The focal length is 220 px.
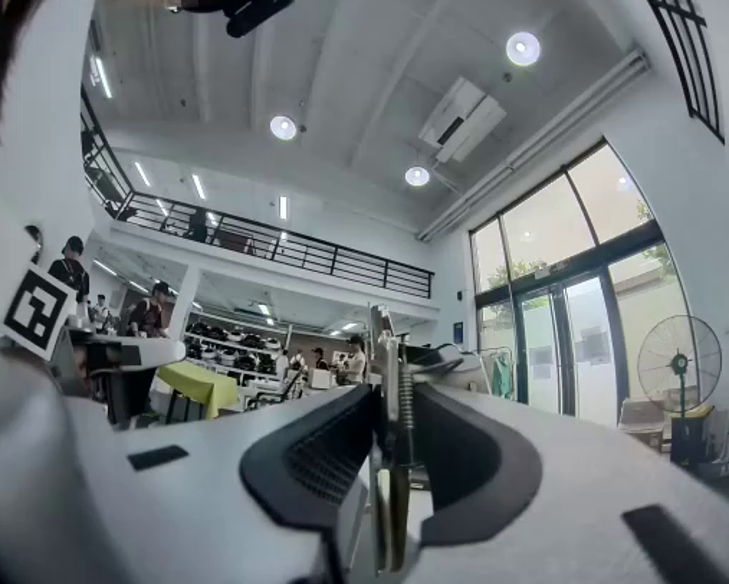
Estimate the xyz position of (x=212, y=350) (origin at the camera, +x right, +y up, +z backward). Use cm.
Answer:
(-284.8, -110.4, -363.6)

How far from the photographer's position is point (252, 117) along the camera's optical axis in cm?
414.6

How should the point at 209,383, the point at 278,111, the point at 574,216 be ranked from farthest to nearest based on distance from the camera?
the point at 278,111
the point at 574,216
the point at 209,383

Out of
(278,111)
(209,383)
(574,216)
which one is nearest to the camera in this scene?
(209,383)

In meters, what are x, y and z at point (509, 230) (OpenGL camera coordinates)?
(2.947, 1.230, -3.717)

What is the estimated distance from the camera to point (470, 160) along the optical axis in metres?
4.176

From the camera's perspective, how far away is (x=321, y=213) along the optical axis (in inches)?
207.23

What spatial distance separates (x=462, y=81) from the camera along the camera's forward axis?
2334 millimetres

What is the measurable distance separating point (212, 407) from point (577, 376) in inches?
172.59

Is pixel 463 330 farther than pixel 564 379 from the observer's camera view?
Yes

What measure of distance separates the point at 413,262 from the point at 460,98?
3869 millimetres

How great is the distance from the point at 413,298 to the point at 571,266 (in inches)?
128.05

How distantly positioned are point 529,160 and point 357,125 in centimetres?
382.5

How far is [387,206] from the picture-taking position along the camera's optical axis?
5.660 metres

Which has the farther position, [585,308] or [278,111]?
[278,111]

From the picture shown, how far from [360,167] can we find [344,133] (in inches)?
40.96

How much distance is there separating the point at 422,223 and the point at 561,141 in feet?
13.137

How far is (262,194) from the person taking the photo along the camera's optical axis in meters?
5.913

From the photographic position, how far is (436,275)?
5.435 metres

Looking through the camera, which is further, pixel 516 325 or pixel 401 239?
pixel 401 239

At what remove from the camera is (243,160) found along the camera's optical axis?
15.382ft

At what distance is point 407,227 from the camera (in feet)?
18.731

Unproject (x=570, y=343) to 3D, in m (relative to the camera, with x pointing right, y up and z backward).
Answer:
(2.938, -0.806, -2.307)
